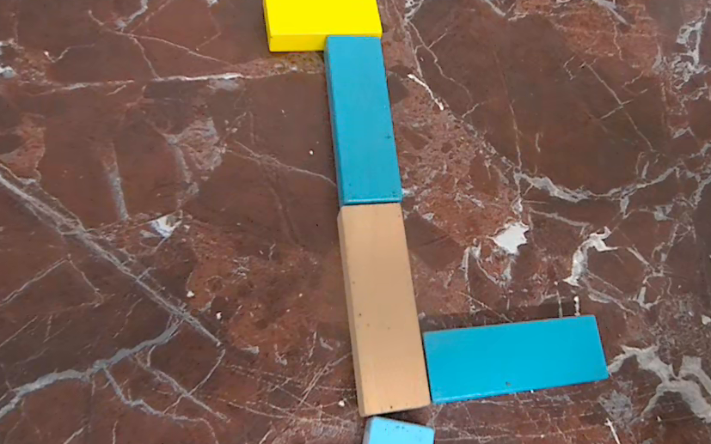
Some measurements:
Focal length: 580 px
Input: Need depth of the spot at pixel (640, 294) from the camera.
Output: 30.7 centimeters
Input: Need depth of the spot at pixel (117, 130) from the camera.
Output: 28.6 centimeters
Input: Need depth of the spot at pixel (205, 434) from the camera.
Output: 24.9 centimeters
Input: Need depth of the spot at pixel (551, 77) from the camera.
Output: 34.4 centimeters
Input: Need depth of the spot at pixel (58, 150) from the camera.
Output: 27.8 centimeters
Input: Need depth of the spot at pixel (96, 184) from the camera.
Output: 27.6 centimeters
